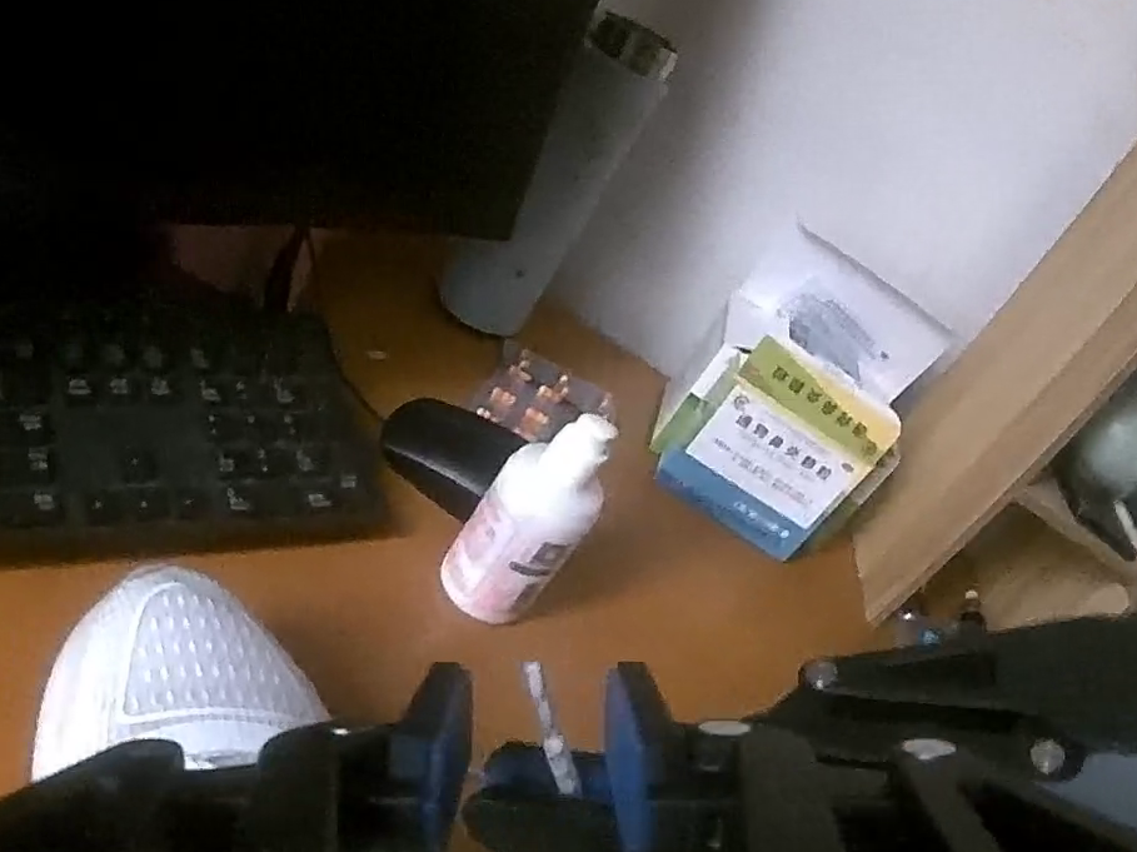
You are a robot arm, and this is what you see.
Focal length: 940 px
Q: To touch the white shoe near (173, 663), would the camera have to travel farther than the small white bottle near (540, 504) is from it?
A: no
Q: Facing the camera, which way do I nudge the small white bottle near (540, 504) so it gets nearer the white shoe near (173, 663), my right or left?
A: right
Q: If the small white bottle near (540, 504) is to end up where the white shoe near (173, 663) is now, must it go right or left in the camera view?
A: left
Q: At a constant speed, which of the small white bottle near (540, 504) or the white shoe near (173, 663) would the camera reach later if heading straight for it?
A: the small white bottle
